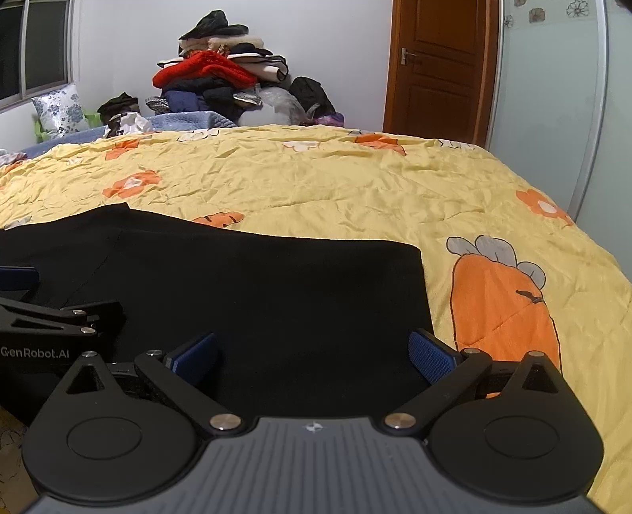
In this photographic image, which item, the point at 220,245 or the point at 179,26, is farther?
the point at 179,26

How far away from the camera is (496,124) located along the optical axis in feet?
3.578

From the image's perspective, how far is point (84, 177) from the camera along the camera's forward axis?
41.1cm

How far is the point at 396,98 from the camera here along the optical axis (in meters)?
2.099

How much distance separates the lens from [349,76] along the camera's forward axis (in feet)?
6.801

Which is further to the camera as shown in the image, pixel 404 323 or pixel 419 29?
pixel 419 29

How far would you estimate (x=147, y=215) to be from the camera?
0.250 metres

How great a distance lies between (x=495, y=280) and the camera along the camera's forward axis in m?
0.199

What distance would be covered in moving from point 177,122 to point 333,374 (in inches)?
42.54

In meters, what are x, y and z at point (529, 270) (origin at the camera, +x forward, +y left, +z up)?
(0.209, -0.184, -0.010)

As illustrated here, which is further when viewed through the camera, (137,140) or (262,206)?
(137,140)

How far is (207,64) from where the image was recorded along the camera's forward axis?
1.473m

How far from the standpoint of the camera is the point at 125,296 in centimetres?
17.3

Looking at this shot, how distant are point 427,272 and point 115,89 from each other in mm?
3361

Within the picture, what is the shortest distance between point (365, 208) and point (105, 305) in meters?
0.239

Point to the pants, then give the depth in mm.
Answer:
(257, 284), 185 mm

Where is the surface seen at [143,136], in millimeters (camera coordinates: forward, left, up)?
(646, 453, 320)

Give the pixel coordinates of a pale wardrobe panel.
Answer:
[555,97]

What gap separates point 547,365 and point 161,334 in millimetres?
184
